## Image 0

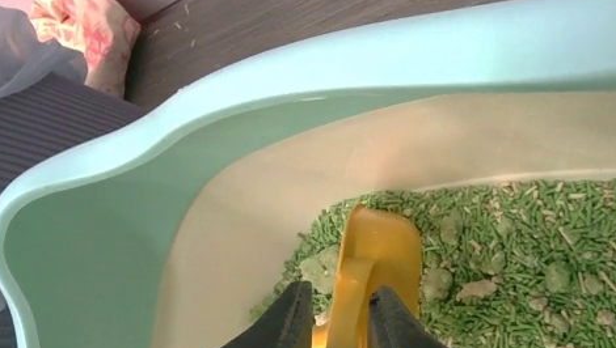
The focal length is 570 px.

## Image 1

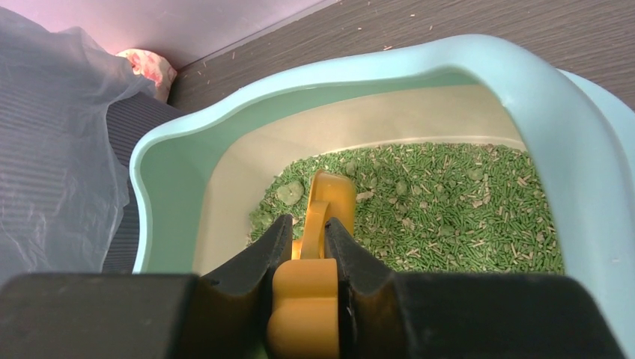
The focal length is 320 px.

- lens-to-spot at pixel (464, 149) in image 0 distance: 0.218 metres
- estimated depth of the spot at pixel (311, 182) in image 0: 0.275 metres
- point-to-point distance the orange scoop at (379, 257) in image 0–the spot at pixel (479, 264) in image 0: 0.064 metres
